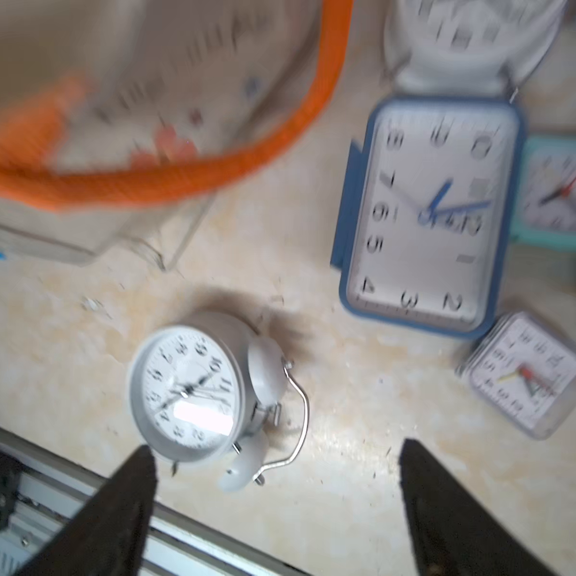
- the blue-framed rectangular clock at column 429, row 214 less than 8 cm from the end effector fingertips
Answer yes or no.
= No.
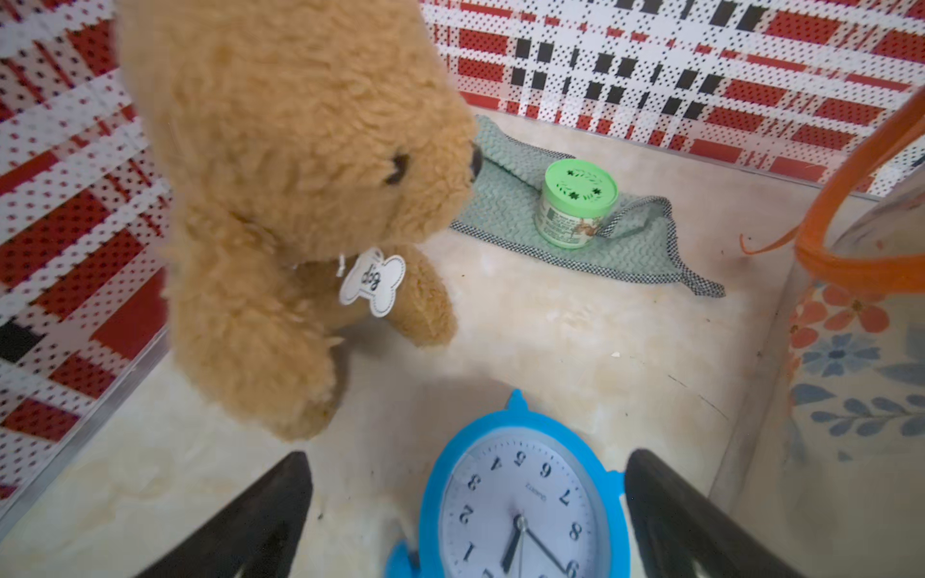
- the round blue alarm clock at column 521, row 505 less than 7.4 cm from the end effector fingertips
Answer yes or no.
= No.
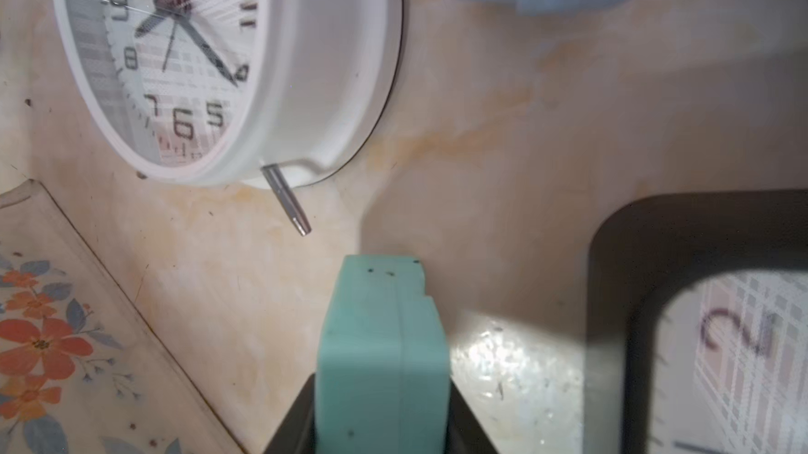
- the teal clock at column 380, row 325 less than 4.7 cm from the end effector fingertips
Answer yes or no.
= Yes.
